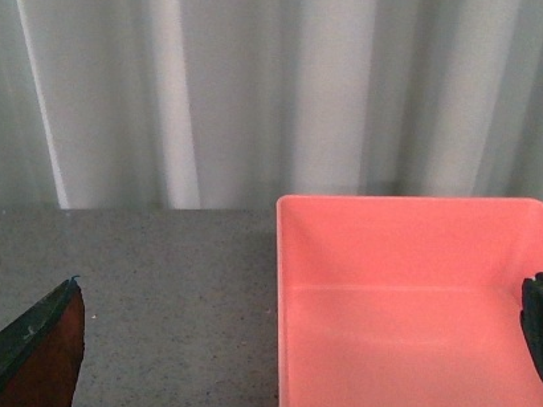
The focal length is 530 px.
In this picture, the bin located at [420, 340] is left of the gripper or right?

Right.

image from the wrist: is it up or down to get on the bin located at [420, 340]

Down.

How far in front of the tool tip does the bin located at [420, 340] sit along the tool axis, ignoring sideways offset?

25.9 cm.

